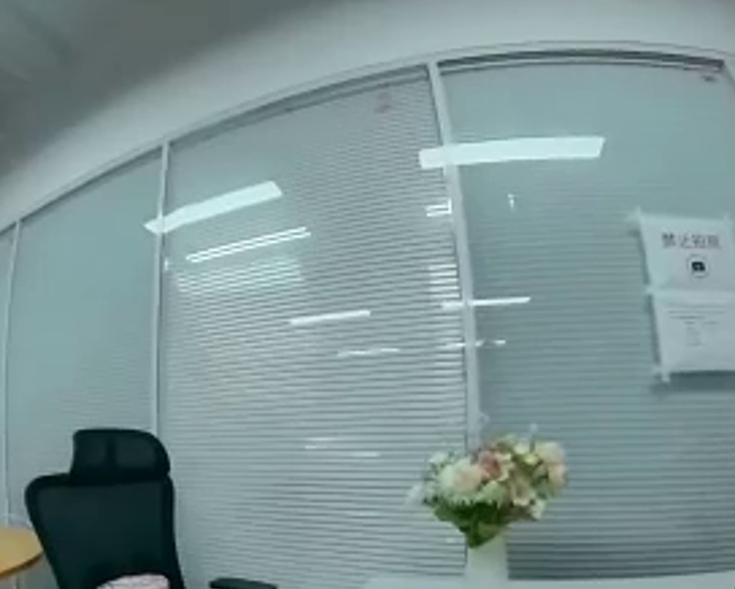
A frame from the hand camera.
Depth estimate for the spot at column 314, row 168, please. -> 142.9 cm
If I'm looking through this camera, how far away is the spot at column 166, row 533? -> 101.2 cm
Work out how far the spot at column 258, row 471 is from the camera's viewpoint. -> 112.8 cm
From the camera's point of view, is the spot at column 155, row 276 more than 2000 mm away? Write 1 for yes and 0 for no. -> 0
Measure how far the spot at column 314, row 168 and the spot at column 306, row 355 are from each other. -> 64.1 cm
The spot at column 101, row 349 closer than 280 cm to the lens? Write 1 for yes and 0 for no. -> 1
